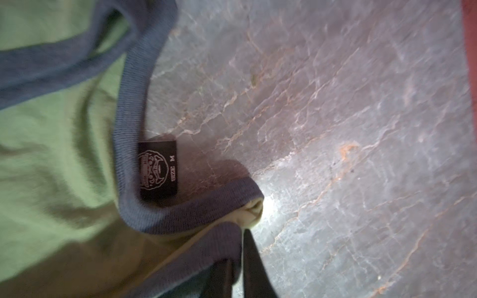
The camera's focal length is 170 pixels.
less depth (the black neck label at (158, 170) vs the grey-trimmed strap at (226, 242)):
the grey-trimmed strap
